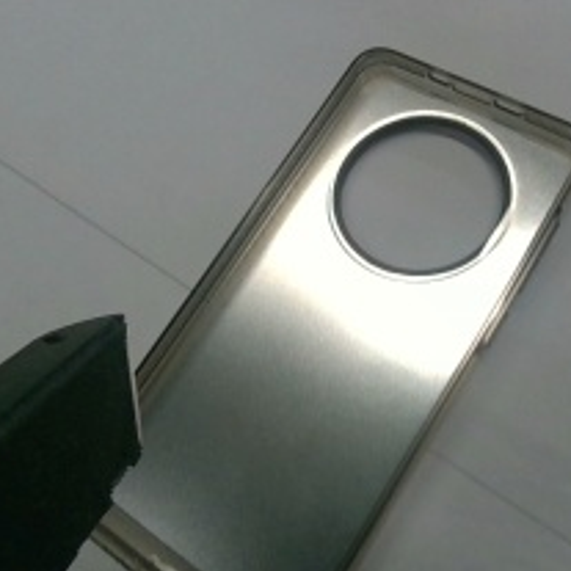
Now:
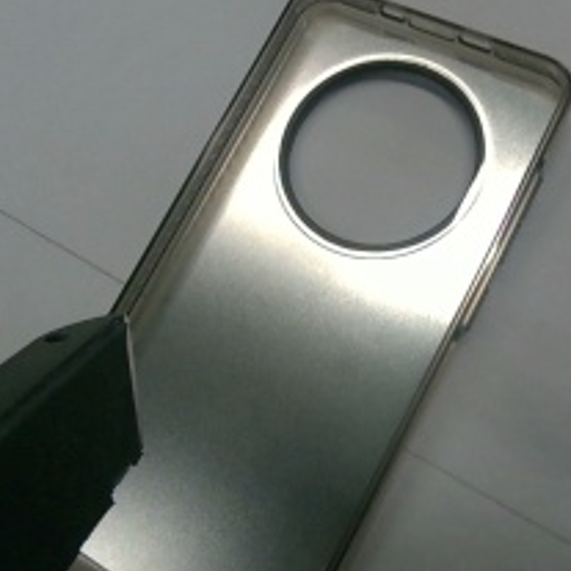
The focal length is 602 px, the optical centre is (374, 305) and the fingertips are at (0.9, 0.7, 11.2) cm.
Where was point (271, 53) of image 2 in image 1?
[333, 104]
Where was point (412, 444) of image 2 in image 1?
[432, 444]
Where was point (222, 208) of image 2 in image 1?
[277, 233]
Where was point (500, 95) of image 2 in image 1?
[527, 152]
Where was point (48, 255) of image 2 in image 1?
[124, 261]
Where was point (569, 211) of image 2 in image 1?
out of view
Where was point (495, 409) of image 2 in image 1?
[508, 418]
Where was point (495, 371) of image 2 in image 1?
[510, 384]
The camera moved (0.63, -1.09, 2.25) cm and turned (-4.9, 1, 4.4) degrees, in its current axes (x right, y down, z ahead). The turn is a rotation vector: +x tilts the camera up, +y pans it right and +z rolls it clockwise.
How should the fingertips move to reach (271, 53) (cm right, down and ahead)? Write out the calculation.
In image 1: (333, 104)
Lens distortion: small
With the camera's turn undone = (333, 104) rotated by (4.9, -1, -4.4) degrees = (303, 49)
Disparity in x = 303 - 271 = 32 px
Pixels from centre = 303 - 374 = -71 px
Depth = (focal length * move right - pixels from centre * move ahead) / disparity = (602 * 0.63 - (-71) * 2.25) / 32 = (379.26 - (-159.75)) / 32 = 539.01 / 32 = 16.8 cm
Right of the camera = (x - centre x) * depth / focal length = (271 - 374) * 16.8 / 602 = -2.9 cm
Down from the camera = (y - centre y) * depth / focal length = (53 - 305) * 16.8 / 602 = -7.0 cm
From the fingertips = (right, down, depth) - fingertips = (-2.9, -7.0, 16.8) - (0.9, 0.7, 11.2) = (-3.8, -7.7, 5.6) cm
Would closing now pinch that exact spot? no
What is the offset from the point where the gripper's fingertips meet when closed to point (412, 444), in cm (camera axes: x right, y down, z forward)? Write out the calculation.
In image 1: (432, 444)
Lens distortion: small
With the camera's turn undone = (432, 444) rotated by (4.9, -1, -4.4) degrees = (429, 386)
Disparity in y = 386 - 444 = -58 px
Pixels from centre = 386 - 305 = 81 px
Depth = (focal length * move down - pixels from centre * move ahead) / disparity = (602 * (-1.09) - 81 * 2.25) / (-58) = (-656.18 - 182.25) / (-58) = -838.43 / (-58) = 14.5 cm
Right of the camera = (x - centre x) * depth / focal length = (412 - 374) * 14.5 / 602 = 0.9 cm
Down from the camera = (y - centre y) * depth / focal length = (444 - 305) * 14.5 / 602 = 3.3 cm
From the fingertips = (right, down, depth) - fingertips = (0.9, 3.3, 14.5) - (0.9, 0.7, 11.2) = (0.0, 2.6, 3.3) cm
Would closing now pinch that exact spot? no
